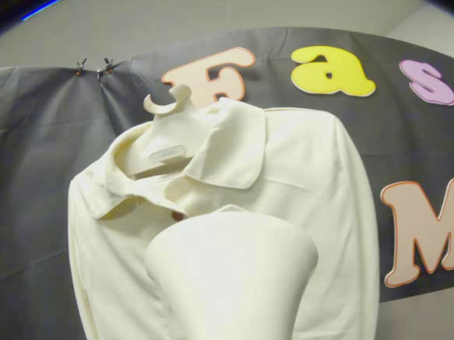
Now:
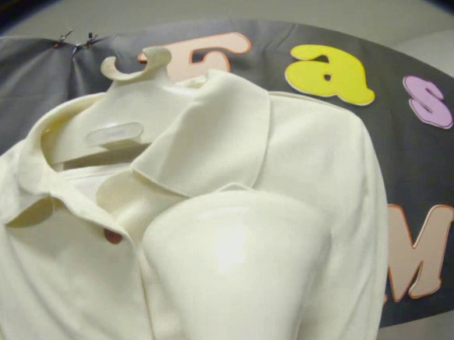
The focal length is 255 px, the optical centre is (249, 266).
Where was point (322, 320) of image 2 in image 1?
[318, 259]
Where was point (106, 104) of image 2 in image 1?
[155, 131]
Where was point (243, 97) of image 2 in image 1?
[245, 118]
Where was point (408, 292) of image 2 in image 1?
[441, 264]
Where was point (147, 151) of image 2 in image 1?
[191, 162]
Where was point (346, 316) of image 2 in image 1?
[337, 256]
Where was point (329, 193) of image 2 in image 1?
[310, 174]
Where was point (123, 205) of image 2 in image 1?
[182, 196]
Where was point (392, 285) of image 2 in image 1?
[423, 258]
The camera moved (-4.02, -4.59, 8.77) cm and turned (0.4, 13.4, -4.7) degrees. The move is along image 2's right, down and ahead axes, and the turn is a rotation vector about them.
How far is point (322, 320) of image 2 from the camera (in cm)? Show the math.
In image 1: (318, 259)
Lens distortion: too large to triangulate
Estimated depth ≈ 16.9 cm
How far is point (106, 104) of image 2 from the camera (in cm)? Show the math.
In image 1: (155, 131)
Lens distortion: too large to triangulate
Estimated depth ≈ 14.5 cm
